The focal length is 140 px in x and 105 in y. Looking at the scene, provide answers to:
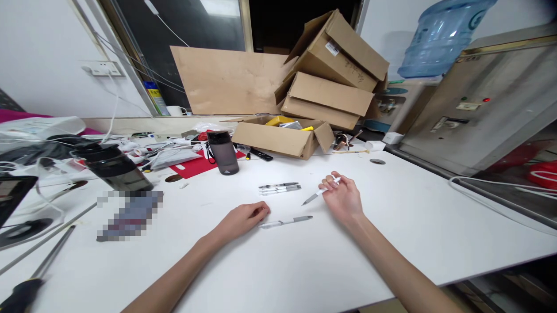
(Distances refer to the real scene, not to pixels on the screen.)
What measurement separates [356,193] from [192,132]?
1.007 m

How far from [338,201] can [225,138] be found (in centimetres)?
41.7

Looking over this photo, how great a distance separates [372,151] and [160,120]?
146.2cm

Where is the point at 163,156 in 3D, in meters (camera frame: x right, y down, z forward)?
(-0.495, -0.002, 0.629)

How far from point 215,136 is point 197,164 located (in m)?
0.293

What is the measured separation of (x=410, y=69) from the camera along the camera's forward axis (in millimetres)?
776

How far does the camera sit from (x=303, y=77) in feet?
2.368

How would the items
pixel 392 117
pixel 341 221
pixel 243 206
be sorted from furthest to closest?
pixel 392 117
pixel 243 206
pixel 341 221

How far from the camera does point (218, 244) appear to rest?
27.6 centimetres

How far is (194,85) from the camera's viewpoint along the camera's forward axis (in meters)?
0.985

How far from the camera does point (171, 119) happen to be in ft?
3.466

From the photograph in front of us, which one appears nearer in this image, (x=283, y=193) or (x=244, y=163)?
(x=283, y=193)

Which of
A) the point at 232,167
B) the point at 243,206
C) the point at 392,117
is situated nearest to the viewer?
the point at 243,206

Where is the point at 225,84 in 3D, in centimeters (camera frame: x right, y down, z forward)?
(-36.7, -67.6, 99.5)

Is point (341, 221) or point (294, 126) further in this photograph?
point (294, 126)

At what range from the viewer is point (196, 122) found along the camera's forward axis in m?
1.045

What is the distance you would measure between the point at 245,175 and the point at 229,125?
28.43 inches

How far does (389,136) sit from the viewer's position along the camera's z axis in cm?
79.1

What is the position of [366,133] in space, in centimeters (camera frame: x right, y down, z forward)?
(68.5, -23.7, 103.5)

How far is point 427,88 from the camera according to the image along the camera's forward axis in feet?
2.235

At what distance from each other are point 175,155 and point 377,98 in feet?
4.569

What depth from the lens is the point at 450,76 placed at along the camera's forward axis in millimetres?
484

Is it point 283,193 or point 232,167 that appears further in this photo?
point 232,167
